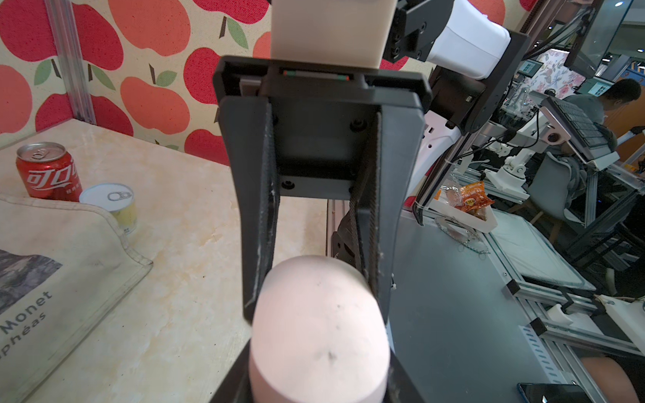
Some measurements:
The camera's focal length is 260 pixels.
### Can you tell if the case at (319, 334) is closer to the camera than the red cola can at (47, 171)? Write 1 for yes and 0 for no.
1

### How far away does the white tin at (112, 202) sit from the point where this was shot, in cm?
42.5 cm or so.

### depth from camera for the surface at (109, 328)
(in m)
About 0.346 m.

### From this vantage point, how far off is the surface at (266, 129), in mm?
Maybe 92 mm.

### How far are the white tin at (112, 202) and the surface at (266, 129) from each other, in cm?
About 47.5 cm, straight-line.

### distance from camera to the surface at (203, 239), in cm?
I'd estimate 50.6 cm.

